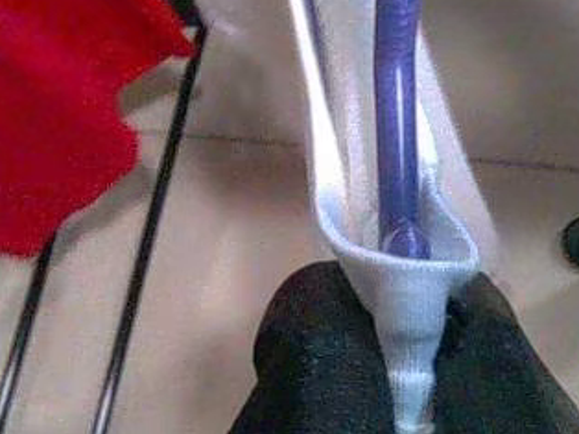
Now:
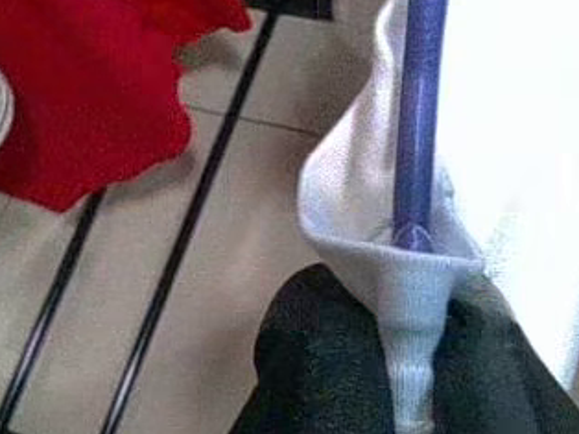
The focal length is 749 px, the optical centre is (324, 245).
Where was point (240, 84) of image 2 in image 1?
[178, 105]
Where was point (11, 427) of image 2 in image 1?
out of view
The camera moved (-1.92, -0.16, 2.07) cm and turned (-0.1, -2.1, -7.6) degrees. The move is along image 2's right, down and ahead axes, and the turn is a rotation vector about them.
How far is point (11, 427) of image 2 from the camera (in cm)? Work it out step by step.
Same point in image 1: out of view, so can't triangulate
Depth by eye ≈ 92.9 cm
